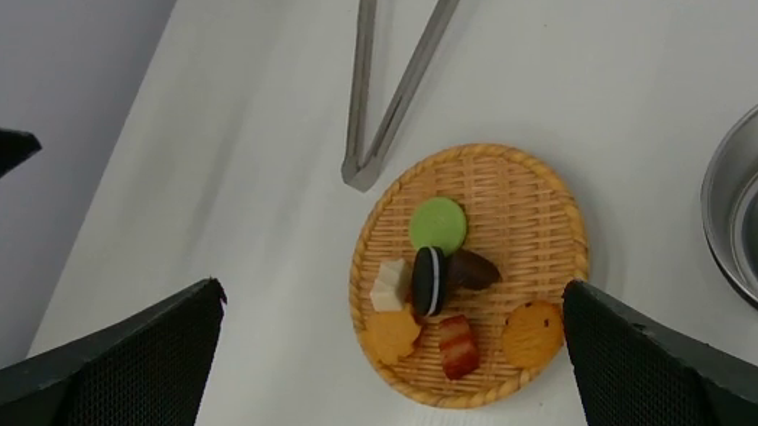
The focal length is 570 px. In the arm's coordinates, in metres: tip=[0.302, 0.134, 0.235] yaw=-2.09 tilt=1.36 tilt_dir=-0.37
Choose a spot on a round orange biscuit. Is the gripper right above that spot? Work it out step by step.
Round orange biscuit: pixel (533, 336)
Where the gripper would land: (614, 389)
Gap right in the picture ≈ -0.035 m
Gap up in the picture ≈ 0.029 m
Picture right, in the arm's axes = (cos(yaw), sin(yaw)) = (cos(-2.09), sin(-2.09)) = (-0.496, -0.868)
Picture up, in the arm's axes = (-sin(yaw), cos(yaw)) = (0.868, -0.496)
Move = gap right × picture right + gap up × picture up = -0.035 × (-0.496, -0.868) + 0.029 × (0.868, -0.496) = (0.043, 0.016) m
New position = tip + move = (0.302, 0.134) + (0.043, 0.016) = (0.345, 0.150) m
Distance to move = √(0.043² + 0.016²) = 0.046 m
Lined up (within 0.02 m)? 0.046 ≥ 0.02, so no
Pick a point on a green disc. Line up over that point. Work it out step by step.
Green disc: pixel (439, 220)
Where the gripper would land: (614, 389)
Gap right in the picture ≈ -0.096 m
Gap up in the picture ≈ 0.120 m
Picture right, in the arm's axes = (cos(yaw), sin(yaw)) = (cos(-2.09), sin(-2.09)) = (-0.496, -0.868)
Picture up, in the arm's axes = (-sin(yaw), cos(yaw)) = (0.868, -0.496)
Move = gap right × picture right + gap up × picture up = -0.096 × (-0.496, -0.868) + 0.120 × (0.868, -0.496) = (0.152, 0.024) m
New position = tip + move = (0.302, 0.134) + (0.152, 0.024) = (0.454, 0.158) m
Distance to move = √(0.152² + 0.024²) = 0.154 m
Lined up to begin with (within 0.02 m)? 0.154 ≥ 0.02, so no
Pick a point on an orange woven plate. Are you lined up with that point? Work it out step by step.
Orange woven plate: pixel (522, 213)
Where the gripper would land: (614, 389)
Gap right in the picture ≈ -0.038 m
Gap up in the picture ≈ 0.113 m
Picture right, in the arm's axes = (cos(yaw), sin(yaw)) = (cos(-2.09), sin(-2.09)) = (-0.496, -0.868)
Picture up, in the arm's axes = (-sin(yaw), cos(yaw)) = (0.868, -0.496)
Move = gap right × picture right + gap up × picture up = -0.038 × (-0.496, -0.868) + 0.113 × (0.868, -0.496) = (0.117, -0.023) m
New position = tip + move = (0.302, 0.134) + (0.117, -0.023) = (0.419, 0.111) m
Distance to move = √(0.117² + (-0.023)²) = 0.119 m
Lined up (within 0.02 m)? 0.119 ≥ 0.02, so no
